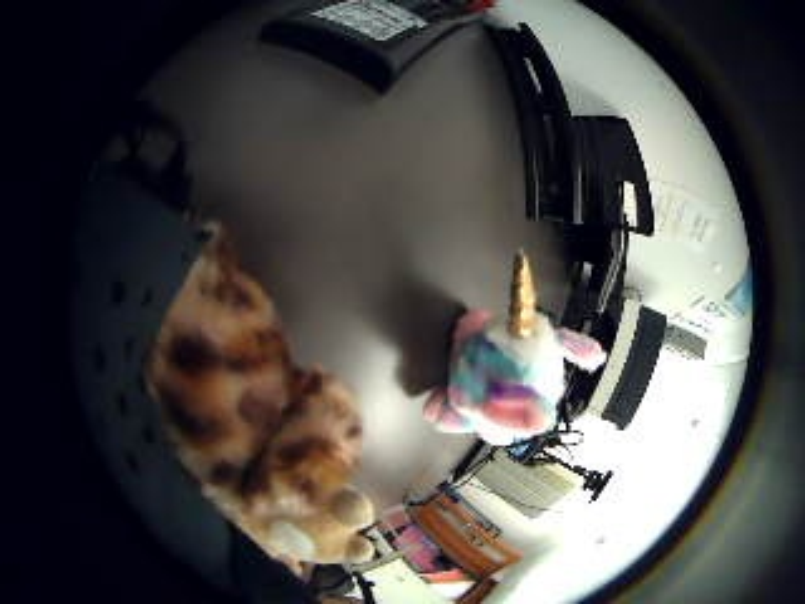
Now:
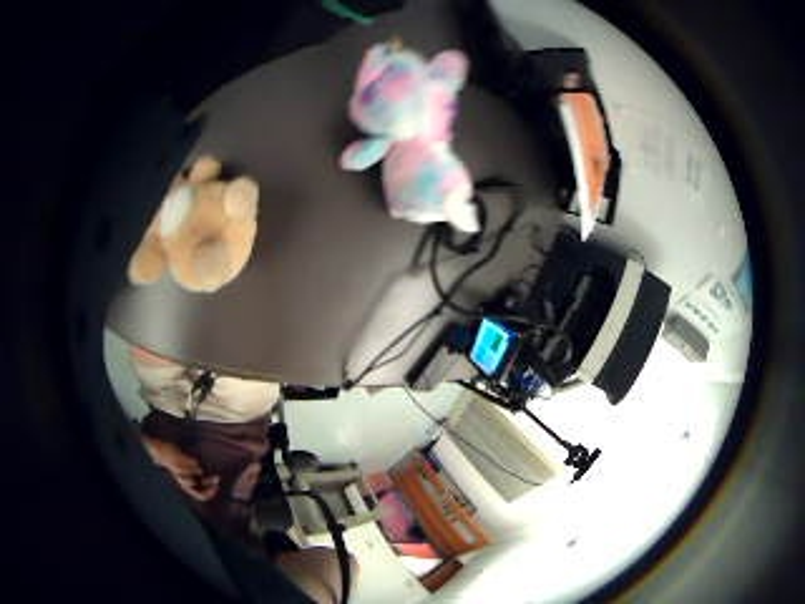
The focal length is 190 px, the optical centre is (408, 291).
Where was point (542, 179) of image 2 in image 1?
[563, 278]
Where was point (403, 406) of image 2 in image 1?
hidden
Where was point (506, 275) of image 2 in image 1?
hidden
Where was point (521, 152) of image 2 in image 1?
[553, 269]
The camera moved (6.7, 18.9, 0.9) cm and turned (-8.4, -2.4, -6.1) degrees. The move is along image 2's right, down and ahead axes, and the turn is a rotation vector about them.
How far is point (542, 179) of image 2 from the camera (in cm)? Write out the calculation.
Match in image 1: (563, 278)
Lens distortion: too large to triangulate
Depth by eye ≈ 29.8 cm
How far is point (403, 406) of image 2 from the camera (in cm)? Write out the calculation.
Match in image 1: hidden, so can't triangulate
Depth by eye ≈ 158.4 cm
